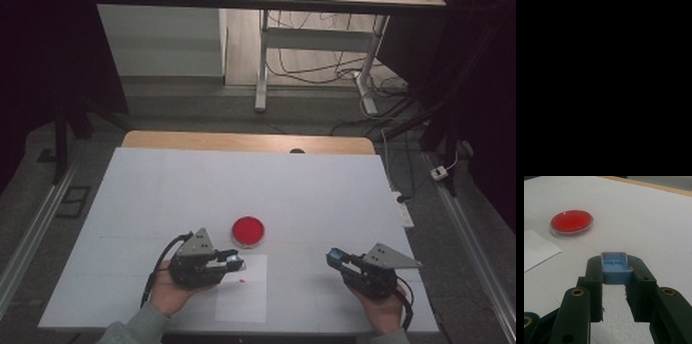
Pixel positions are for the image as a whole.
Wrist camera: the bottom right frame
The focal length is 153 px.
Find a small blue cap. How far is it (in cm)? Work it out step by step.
Position in the image: (613, 264)
Edges: (602, 268), (632, 268)
Apparent size = 632 - 602 = 30 px
Actual size ≈ 1.8 cm
Distance = focal length × actual size / apparent size = 153 × 1.8 / 30 = 9.2 cm
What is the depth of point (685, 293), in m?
0.171
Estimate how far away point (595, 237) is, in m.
0.262
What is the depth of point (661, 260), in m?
0.212
